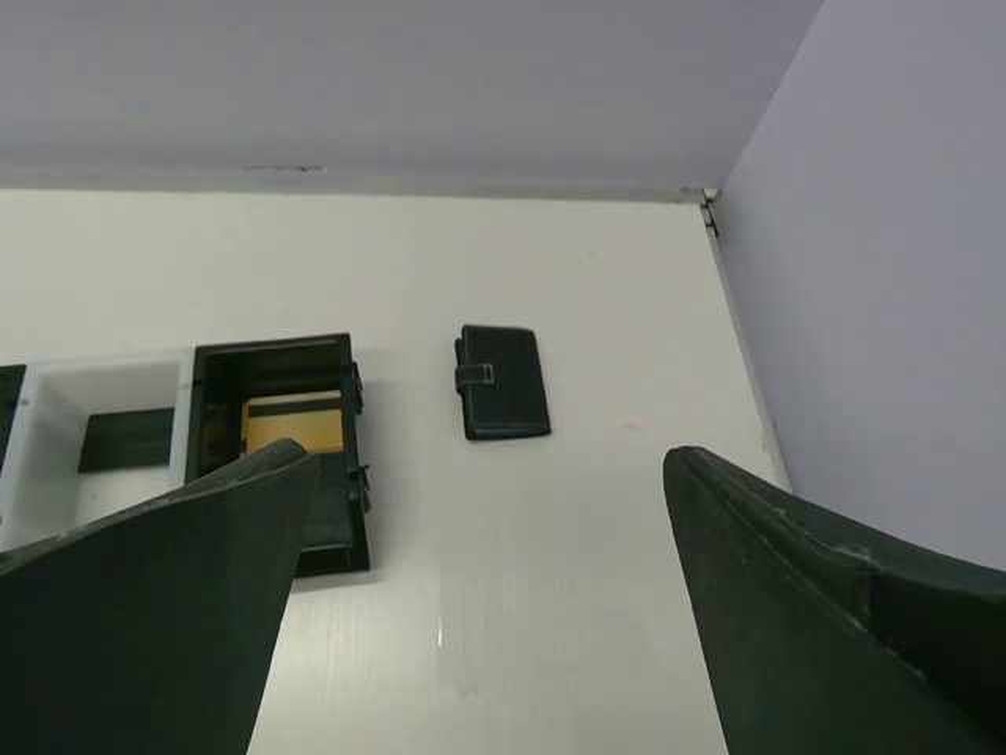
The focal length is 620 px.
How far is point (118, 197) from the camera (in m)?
0.649
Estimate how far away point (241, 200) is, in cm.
66.1
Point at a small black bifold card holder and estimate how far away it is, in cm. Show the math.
Pixel: (497, 376)
Opposite edges: (455, 388), (541, 374)
Apparent size = sqrt((541 - 455)^2 + (388 - 374)^2) = 87 px
Physical size ≈ 8.0 cm
Distance from the camera = focal length * physical size / apparent size = 620 * 8.0 / 87 = 57.0 cm
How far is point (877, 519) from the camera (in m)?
0.472
